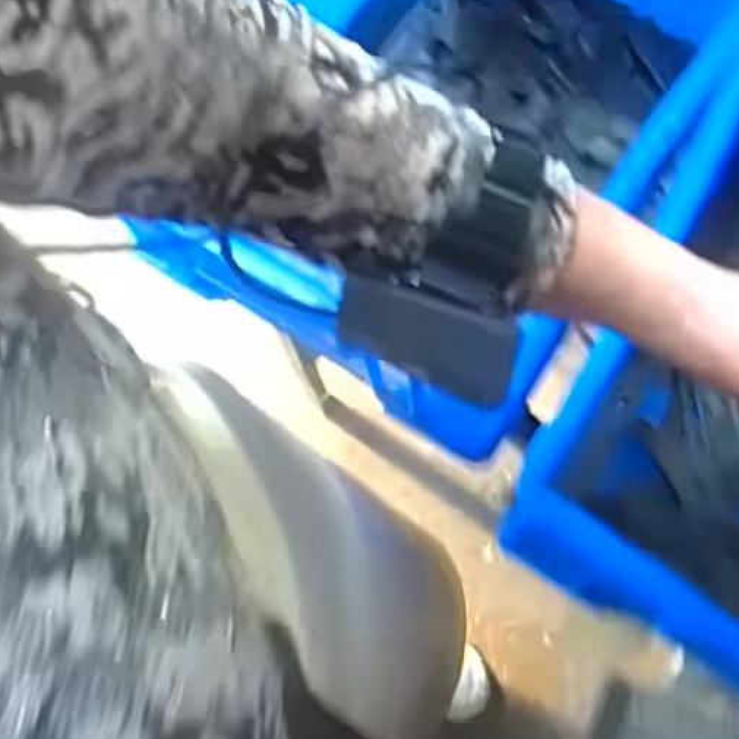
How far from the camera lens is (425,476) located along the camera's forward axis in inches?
49.55

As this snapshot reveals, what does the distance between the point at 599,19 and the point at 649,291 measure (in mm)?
432

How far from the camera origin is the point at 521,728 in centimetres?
123.4

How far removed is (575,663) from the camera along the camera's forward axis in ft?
3.901

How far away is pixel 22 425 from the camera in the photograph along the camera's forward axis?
17.7cm

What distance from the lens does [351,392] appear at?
1262mm

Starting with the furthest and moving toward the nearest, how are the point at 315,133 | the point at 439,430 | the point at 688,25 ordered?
the point at 688,25 → the point at 439,430 → the point at 315,133

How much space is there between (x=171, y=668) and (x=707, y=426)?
493 millimetres

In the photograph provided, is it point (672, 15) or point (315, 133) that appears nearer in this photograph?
point (315, 133)

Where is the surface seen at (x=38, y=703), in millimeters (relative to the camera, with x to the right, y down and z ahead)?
(-50, 50, 167)

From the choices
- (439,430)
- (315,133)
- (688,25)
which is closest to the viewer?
(315,133)

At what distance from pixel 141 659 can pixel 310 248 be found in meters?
0.206

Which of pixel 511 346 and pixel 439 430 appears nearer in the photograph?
pixel 511 346

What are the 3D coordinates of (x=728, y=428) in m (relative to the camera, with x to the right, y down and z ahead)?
(0.233, 0.037, 0.603)

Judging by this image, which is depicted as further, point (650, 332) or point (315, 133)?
point (650, 332)

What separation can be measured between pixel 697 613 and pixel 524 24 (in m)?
0.453

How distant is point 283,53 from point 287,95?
1.5cm

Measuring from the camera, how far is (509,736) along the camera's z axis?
1.233 m

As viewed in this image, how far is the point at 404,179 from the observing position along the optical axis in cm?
33.0

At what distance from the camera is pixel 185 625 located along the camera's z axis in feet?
0.625

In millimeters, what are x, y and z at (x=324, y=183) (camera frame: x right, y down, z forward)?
(-15, -67, 333)

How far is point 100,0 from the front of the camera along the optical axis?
0.224m

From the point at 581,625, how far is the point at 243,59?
1005 mm
